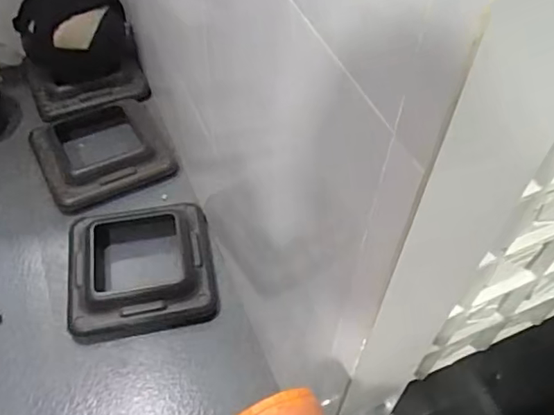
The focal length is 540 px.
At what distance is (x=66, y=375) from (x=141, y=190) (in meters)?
0.580

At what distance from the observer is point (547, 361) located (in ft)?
4.587

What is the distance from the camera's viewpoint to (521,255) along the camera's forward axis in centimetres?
105.3

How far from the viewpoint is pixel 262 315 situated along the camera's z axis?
1.429 metres

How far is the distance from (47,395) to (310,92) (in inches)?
39.02

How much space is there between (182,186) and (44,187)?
42.7cm

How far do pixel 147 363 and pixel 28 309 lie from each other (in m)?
0.375

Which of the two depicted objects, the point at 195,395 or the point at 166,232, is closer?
the point at 195,395

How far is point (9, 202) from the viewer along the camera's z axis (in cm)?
172.5

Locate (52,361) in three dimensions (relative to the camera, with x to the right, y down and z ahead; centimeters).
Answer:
(-57.3, 39.3, 142.6)

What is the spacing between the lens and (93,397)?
4.480ft

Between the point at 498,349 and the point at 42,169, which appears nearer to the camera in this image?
the point at 498,349

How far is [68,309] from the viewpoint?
4.768 ft

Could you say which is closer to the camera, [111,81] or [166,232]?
[166,232]

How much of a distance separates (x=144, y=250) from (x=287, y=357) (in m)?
0.582

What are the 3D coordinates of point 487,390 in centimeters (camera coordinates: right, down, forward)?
(53.2, 46.1, 135.0)

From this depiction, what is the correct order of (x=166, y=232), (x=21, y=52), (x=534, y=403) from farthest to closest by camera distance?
(x=21, y=52) → (x=166, y=232) → (x=534, y=403)

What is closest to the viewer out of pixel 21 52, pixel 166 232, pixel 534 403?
pixel 534 403

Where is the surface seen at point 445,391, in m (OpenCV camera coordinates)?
(0.432, 0.470, 1.376)

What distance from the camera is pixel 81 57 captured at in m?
1.752

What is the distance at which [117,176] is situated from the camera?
172.8 cm

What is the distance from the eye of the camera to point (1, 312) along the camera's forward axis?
4.899 ft

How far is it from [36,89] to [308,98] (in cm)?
103.4
